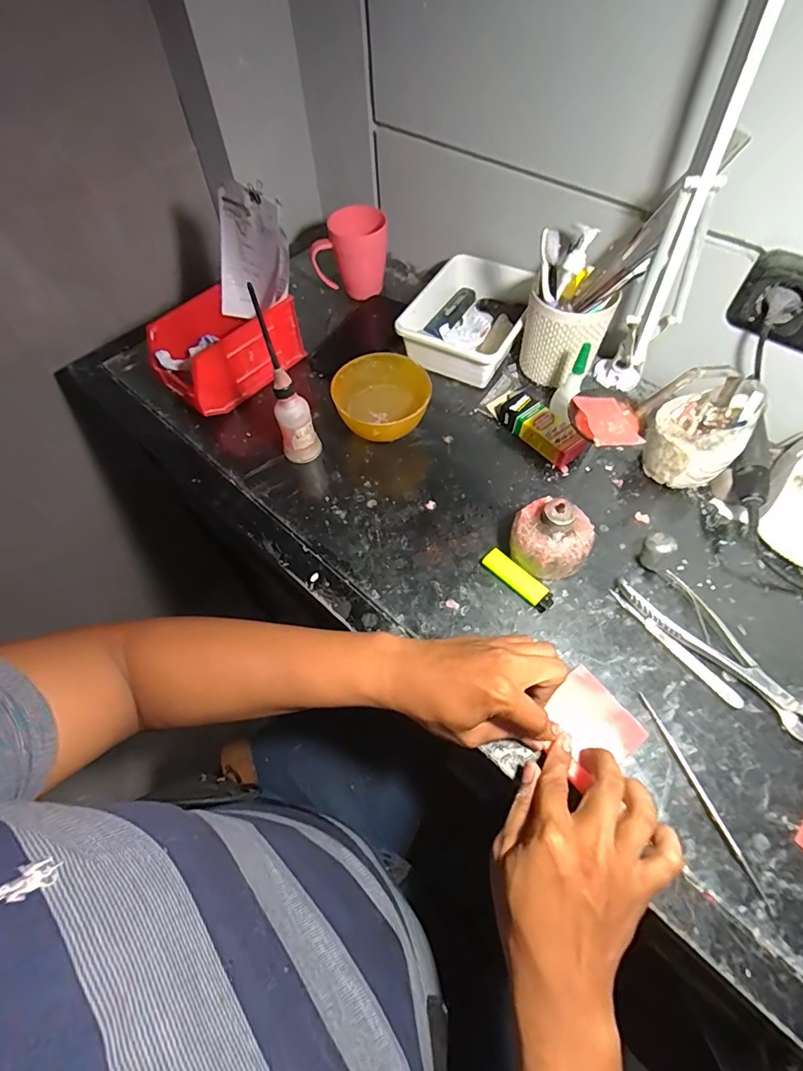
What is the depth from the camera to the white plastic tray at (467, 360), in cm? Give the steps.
Opposite edges: (482, 258), (440, 375)
True size across the view ~ 16.8 cm
Size in the image = sqrt((482 - 440)**2 + (375 - 258)**2) = 124 px
Focal length ~ 480 px
Distance = focal length * true size / size in the image = 480 * 16.8 / 124 = 65.0 cm
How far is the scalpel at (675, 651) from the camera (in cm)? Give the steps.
Opposite edges: (610, 592), (742, 707)
True size across the view ~ 16.2 cm
Size in the image = sqrt((742 - 610)**2 + (707 - 592)**2) = 175 px
Distance = focal length * true size / size in the image = 480 * 16.2 / 175 = 44.4 cm
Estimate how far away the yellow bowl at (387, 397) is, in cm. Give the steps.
Opposite edges: (330, 395), (431, 395)
True size across the view ~ 12.0 cm
Size in the image = 431 - 330 = 101 px
Distance = focal length * true size / size in the image = 480 * 12.0 / 101 = 57.0 cm
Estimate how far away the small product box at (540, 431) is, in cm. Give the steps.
Opposite edges: (504, 395), (579, 457)
True size across the view ~ 11.4 cm
Size in the image = sqrt((579 - 504)**2 + (457 - 395)**2) = 97 px
Distance = focal length * true size / size in the image = 480 * 11.4 / 97 = 56.4 cm
